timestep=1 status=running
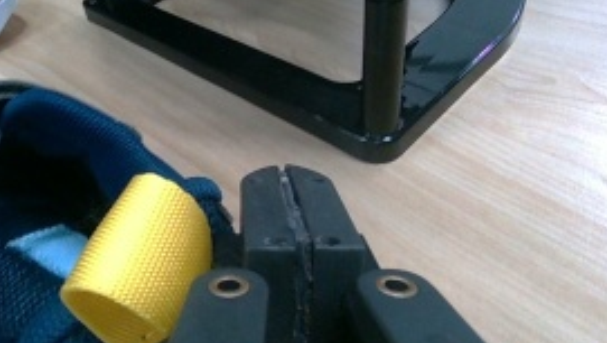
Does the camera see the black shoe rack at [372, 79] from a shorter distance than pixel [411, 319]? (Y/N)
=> N
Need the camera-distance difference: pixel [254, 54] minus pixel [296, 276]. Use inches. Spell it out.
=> eight inches
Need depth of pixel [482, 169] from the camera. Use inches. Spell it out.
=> nine inches
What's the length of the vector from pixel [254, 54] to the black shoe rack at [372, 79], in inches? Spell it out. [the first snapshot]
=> four inches
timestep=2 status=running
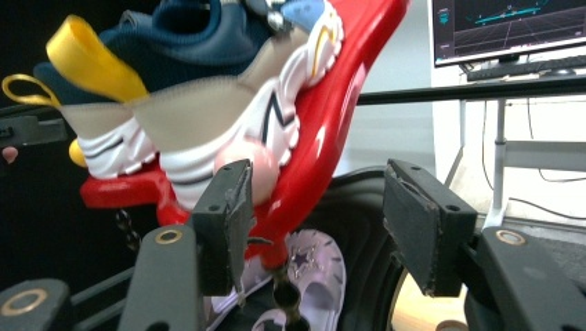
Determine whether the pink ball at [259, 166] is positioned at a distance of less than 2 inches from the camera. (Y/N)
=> N
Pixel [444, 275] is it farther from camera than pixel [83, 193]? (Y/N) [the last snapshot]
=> N
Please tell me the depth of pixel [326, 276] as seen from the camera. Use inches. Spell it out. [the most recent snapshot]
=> eleven inches
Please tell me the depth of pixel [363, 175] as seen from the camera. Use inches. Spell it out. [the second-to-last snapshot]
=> nine inches
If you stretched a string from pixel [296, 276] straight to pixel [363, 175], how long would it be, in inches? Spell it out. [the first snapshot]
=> six inches
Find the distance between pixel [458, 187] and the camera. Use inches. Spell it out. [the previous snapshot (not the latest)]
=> nine inches
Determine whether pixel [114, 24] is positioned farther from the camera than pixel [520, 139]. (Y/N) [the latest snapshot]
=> N
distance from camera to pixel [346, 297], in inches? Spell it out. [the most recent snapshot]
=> twelve inches
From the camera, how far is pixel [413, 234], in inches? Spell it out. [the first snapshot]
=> eight inches
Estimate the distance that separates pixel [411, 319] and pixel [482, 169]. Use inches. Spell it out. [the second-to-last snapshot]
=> seven inches
